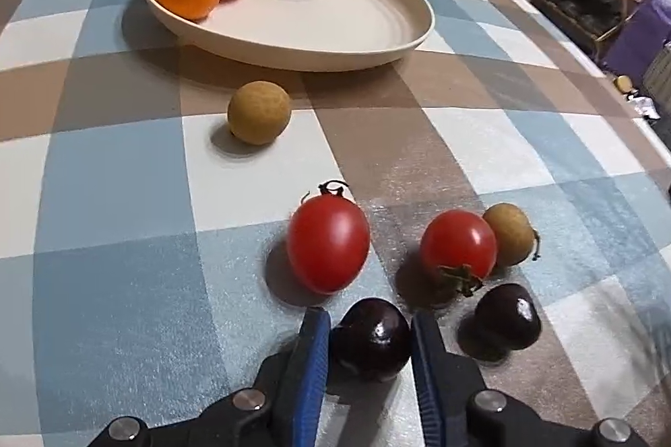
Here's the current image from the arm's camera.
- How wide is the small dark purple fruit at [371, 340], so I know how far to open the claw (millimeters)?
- 26 mm
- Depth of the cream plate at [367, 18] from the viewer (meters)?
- 0.317 m
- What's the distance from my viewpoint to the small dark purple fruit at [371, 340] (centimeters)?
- 13.0 cm
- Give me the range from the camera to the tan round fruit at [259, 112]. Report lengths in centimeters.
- 18.4 cm
